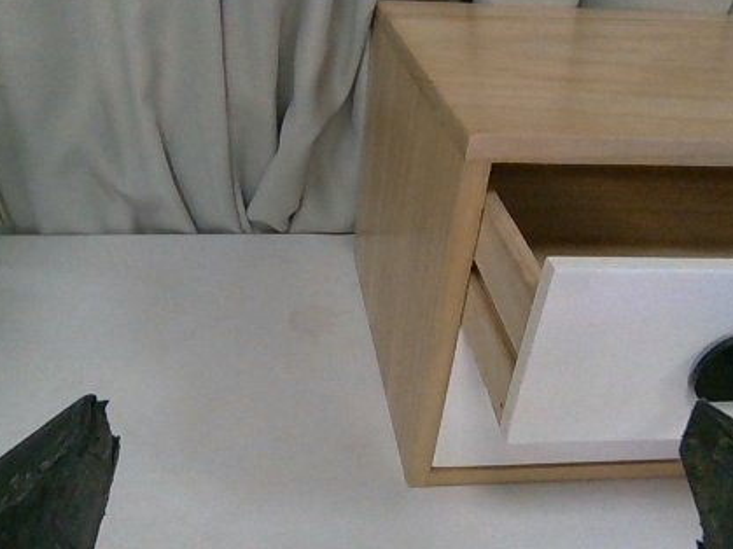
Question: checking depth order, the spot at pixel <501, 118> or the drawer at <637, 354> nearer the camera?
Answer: drawer at <637, 354>

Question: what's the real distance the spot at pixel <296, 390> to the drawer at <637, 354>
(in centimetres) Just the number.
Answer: 25.8

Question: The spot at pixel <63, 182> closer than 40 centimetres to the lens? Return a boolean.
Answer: False

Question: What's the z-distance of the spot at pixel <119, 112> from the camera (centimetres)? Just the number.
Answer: 52.2

